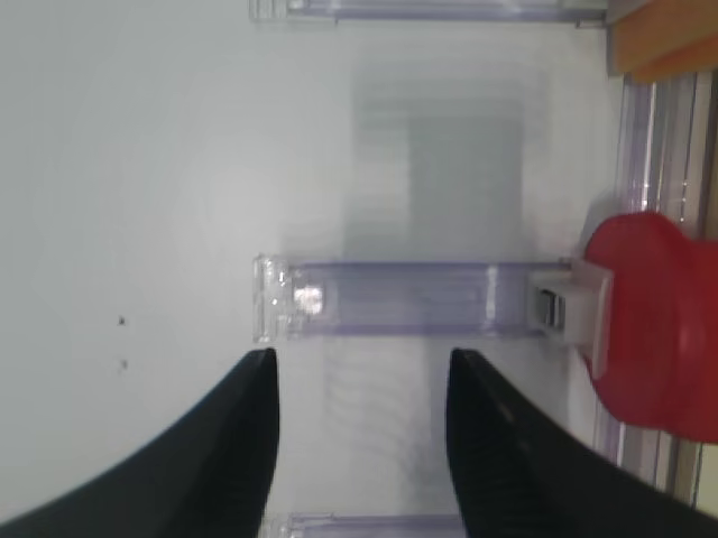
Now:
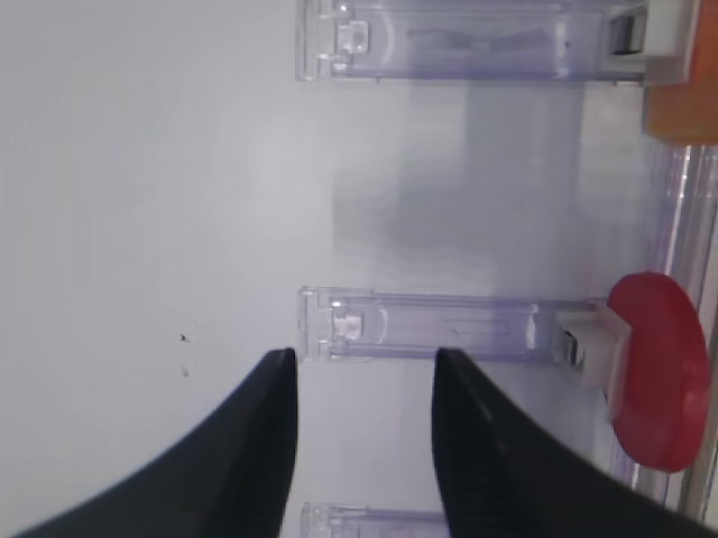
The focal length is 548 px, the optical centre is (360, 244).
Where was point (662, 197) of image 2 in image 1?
[631, 143]
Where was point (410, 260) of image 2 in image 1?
[373, 224]
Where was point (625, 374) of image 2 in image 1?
[610, 325]
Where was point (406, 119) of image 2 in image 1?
[364, 68]
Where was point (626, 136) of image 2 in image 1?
[593, 82]
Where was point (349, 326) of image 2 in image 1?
[311, 299]
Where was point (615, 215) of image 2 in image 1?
[586, 167]
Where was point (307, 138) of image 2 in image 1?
[257, 91]
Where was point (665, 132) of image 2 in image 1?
[635, 71]
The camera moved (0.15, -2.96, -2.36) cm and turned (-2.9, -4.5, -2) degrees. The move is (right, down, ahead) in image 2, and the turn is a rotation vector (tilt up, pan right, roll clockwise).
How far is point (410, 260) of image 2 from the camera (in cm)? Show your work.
Same point in image 1: (373, 224)
Lens distortion: small
Corrected for the turn = (373, 224) rotated by (2.9, 4.5, 2) degrees = (418, 197)
Disparity in y = 197 - 260 = -63 px
Pixels from centre = 197 - 244 = -47 px
Depth = (focal length · move down - pixels from centre · move ahead) / disparity = (548 · (-2.96) - (-47) · (-2.36)) / (-63) = (-1622.08 - 110.92) / (-63) = -1733 / (-63) = 27.5 cm
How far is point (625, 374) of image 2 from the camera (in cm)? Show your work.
Same point in image 1: (610, 325)
Lens distortion: small
Corrected for the turn = (610, 325) rotated by (2.9, 4.5, 2) degrees = (659, 309)
Disparity in y = 309 - 374 = -65 px
Pixels from centre = 309 - 244 = 65 px
Depth = (focal length · move down - pixels from centre · move ahead) / disparity = (548 · (-2.96) - 65 · (-2.36)) / (-65) = (-1622.08 - (-153.4)) / (-65) = -1468.68 / (-65) = 22.6 cm
